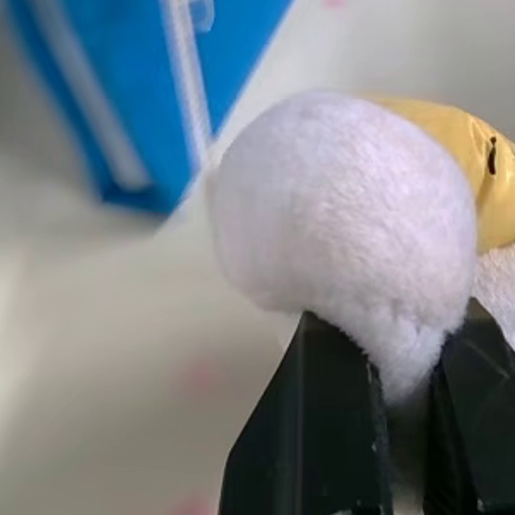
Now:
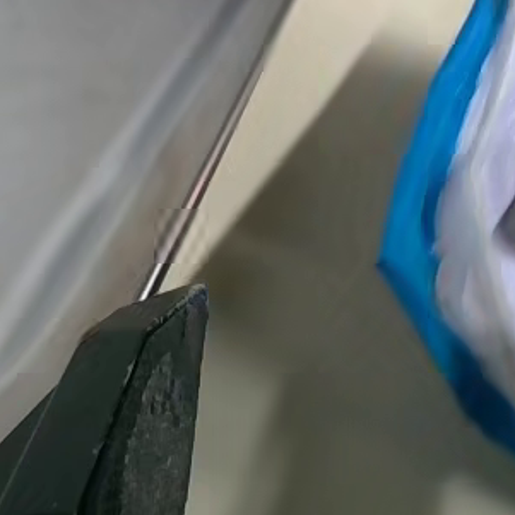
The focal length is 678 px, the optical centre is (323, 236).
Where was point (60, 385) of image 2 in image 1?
on the gripper
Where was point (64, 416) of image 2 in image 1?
on the gripper
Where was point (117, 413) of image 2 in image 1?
on the gripper
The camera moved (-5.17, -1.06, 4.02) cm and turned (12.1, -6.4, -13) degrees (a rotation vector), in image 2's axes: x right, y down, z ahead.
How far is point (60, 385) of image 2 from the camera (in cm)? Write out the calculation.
Match in image 1: it moves with the camera, so can't triangulate
Depth by eye ~ 6.7 cm
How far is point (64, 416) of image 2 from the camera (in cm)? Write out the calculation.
Match in image 1: it moves with the camera, so can't triangulate
Depth by eye ~ 6.3 cm
